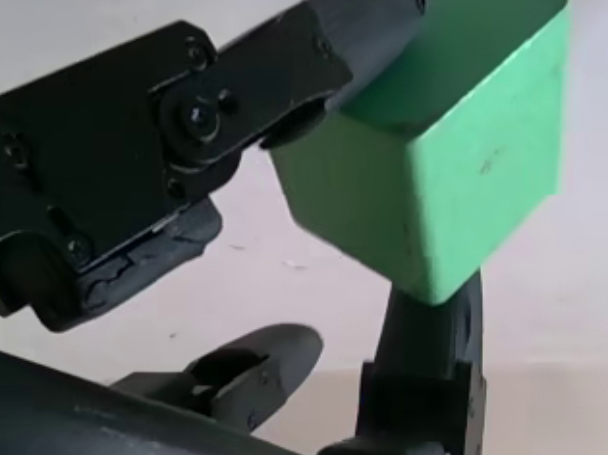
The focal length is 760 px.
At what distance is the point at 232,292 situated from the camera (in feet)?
1.802

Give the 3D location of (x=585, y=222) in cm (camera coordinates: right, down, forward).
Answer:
(19.0, -0.3, 51.4)

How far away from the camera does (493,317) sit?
627mm

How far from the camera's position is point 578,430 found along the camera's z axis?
736mm

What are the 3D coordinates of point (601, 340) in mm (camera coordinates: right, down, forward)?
(268, 102, 679)

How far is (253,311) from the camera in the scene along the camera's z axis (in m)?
0.573

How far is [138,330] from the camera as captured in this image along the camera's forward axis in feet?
1.918

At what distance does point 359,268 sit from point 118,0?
26.9cm

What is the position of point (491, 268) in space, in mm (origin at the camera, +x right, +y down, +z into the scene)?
(138, 31, 563)

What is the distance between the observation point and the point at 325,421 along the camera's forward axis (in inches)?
26.68

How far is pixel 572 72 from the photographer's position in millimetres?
394

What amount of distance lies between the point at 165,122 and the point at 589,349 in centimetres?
68.0

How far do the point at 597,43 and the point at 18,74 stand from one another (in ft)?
0.915

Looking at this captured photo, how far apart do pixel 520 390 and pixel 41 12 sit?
58.7cm

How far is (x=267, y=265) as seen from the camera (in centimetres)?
52.3

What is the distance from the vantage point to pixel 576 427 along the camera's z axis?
738 millimetres
